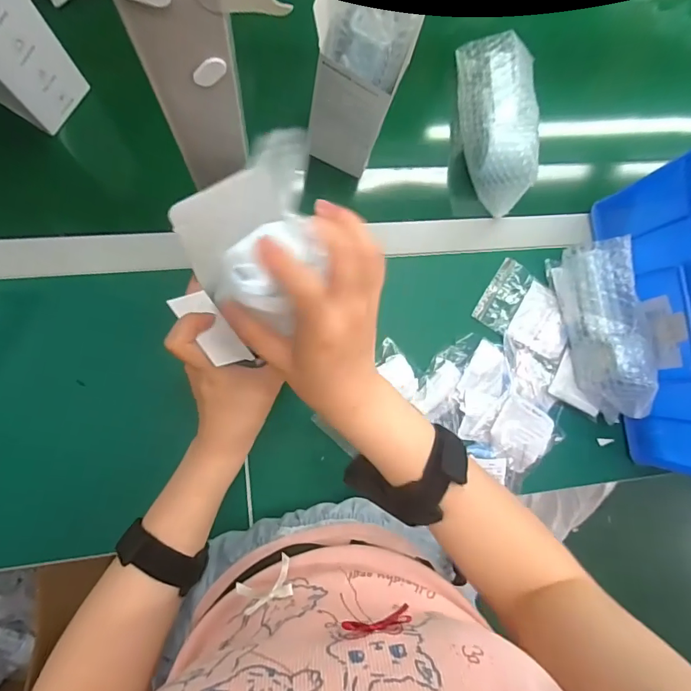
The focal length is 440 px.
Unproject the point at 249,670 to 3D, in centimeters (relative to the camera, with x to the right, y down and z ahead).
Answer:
(-4.3, 14.6, 19.8)

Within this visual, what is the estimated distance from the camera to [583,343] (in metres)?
0.514

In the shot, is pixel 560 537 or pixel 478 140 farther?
pixel 560 537

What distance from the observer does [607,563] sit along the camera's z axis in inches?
53.25

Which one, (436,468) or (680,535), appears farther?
(680,535)

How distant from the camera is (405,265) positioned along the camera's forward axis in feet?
1.729

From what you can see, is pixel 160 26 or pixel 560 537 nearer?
pixel 160 26

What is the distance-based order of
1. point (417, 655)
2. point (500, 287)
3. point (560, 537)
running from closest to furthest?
point (417, 655) < point (500, 287) < point (560, 537)

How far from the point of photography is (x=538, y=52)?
4.170 ft

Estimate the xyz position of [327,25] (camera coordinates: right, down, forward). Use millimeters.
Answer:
(-15, -265, 366)

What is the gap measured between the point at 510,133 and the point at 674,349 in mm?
292

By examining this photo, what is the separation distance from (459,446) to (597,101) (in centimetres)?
134.2

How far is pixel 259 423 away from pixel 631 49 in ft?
4.540

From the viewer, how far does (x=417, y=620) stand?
22.2cm

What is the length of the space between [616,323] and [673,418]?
121 millimetres

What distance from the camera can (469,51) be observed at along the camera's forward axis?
53.2cm

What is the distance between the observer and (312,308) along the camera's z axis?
0.235 m

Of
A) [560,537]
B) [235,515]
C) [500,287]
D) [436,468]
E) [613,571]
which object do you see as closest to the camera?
[436,468]

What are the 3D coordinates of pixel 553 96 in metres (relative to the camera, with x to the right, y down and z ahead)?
(0.617, -0.739, 1.312)

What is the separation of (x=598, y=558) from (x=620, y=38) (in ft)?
4.752

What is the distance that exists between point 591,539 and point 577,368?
110.4 cm

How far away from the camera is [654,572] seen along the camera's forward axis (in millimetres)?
1488

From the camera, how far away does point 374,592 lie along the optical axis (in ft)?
0.957
